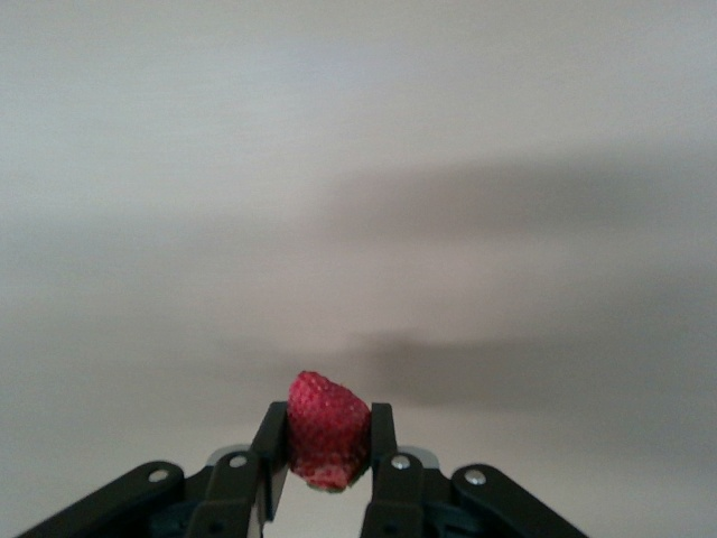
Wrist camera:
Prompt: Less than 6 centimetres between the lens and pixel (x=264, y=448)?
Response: nope

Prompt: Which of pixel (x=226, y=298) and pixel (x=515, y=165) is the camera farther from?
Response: pixel (x=226, y=298)

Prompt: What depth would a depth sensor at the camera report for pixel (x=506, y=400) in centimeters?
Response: about 20.4 centimetres

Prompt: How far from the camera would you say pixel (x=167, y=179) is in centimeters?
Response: about 19.4 centimetres

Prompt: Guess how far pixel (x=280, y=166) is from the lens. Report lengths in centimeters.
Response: about 18.6 centimetres

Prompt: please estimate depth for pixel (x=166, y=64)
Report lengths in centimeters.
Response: about 18.0 centimetres

